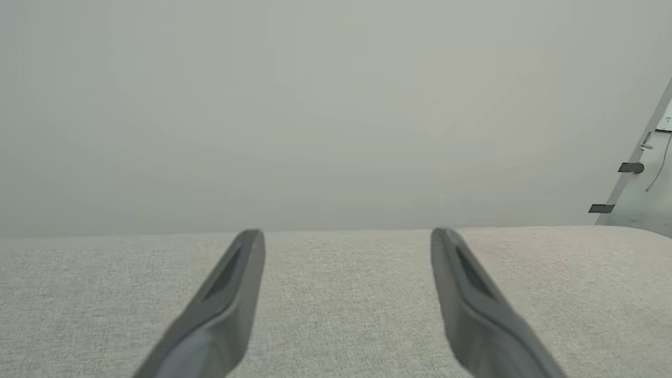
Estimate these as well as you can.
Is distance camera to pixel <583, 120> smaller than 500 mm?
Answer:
nope
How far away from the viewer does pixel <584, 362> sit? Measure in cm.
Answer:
approx. 29.9 cm
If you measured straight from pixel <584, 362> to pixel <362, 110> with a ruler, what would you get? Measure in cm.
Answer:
approx. 42.4 cm
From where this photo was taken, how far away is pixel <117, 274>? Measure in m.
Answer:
approx. 0.310 m
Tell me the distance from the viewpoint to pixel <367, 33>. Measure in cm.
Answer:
approx. 56.8 cm
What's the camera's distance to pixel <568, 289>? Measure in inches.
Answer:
approx. 15.4 in
